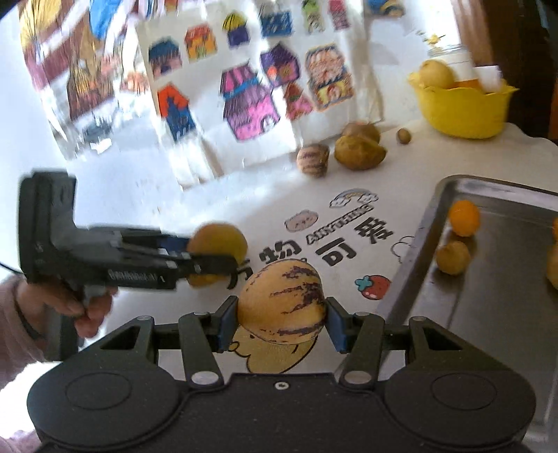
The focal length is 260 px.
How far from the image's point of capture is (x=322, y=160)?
0.340 metres

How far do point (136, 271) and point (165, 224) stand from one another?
0.790 ft

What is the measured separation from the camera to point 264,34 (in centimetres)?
27.5

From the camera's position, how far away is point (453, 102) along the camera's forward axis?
0.938 feet

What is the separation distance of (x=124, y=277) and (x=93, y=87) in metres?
0.280

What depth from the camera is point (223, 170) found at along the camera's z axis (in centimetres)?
34.7

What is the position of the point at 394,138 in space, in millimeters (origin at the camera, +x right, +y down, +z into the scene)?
(197, -179, 403)

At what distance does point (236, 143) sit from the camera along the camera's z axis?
0.348 metres

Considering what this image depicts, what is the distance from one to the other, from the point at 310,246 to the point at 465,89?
31.3 centimetres

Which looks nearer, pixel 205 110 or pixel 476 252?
pixel 476 252

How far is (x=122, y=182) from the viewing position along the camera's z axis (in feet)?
1.037

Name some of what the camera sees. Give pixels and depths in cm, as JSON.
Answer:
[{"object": "metal tray", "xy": [488, 296], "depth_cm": 14.9}, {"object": "striped yellow pepino melon", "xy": [283, 300], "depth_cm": 11.8}]

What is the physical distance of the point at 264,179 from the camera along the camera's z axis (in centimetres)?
39.1

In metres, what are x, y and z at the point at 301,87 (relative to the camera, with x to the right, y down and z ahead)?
(0.029, -0.226, 0.339)

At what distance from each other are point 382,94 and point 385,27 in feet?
0.458

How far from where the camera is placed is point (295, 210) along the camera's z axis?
0.317 meters

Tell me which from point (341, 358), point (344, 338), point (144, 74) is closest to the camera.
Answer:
point (344, 338)

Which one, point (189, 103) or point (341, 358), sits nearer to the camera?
point (341, 358)
